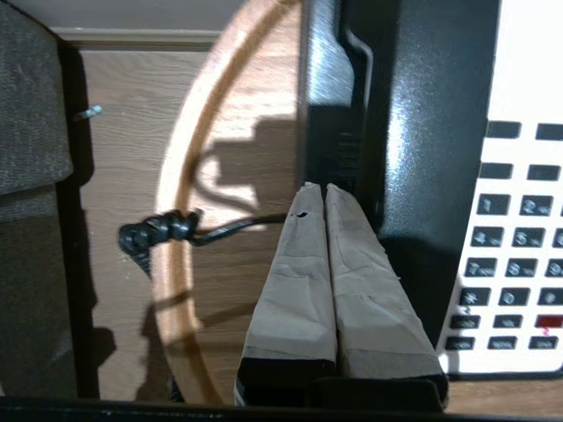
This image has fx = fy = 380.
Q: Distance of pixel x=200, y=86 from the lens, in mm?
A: 188 mm
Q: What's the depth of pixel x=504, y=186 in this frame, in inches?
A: 6.3 in
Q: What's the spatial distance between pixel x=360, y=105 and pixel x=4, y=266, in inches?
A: 22.6 in
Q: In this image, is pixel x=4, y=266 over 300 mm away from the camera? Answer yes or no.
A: yes
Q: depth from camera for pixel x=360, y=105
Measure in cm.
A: 14.6 cm
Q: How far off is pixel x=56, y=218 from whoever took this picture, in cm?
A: 66.9 cm
